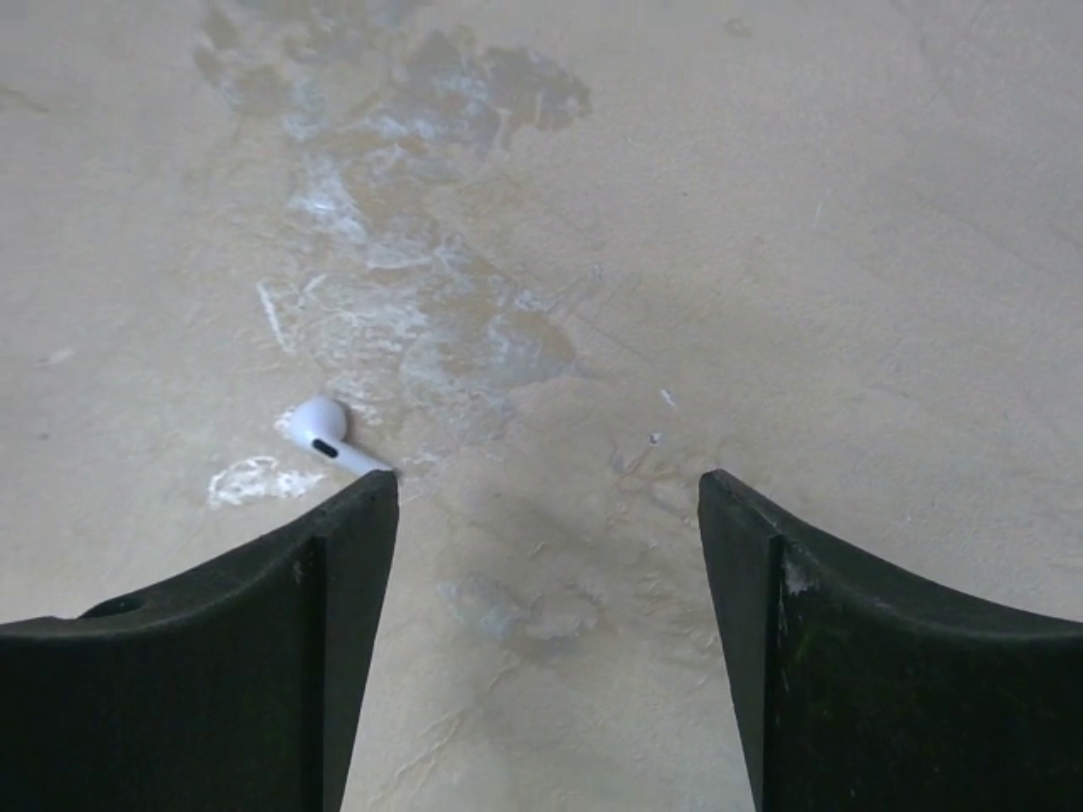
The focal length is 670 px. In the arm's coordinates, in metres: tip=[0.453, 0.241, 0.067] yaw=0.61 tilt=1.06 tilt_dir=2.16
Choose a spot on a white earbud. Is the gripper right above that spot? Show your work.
White earbud: at (317, 422)
Going straight down, the gripper lands at: (545, 495)
Gap right in the image ≈ -0.068 m
Gap up in the image ≈ 0.022 m
Image right, in the arm's axes = (cos(yaw), sin(yaw)) = (cos(0.61), sin(0.61)) = (0.820, 0.573)
Image up, in the arm's axes = (-sin(yaw), cos(yaw)) = (-0.573, 0.820)
Move = gap right × image right + gap up × image up = -0.068 × (0.820, 0.573) + 0.022 × (-0.573, 0.820) = (-0.068, -0.021) m
New position = tip + move = (0.453, 0.241) + (-0.068, -0.021) = (0.385, 0.220) m
Length of the move = √((-0.068)² + (-0.021)²) = 0.071 m
Lined up (within 0.02 m)? 0.071 ≥ 0.02, so no
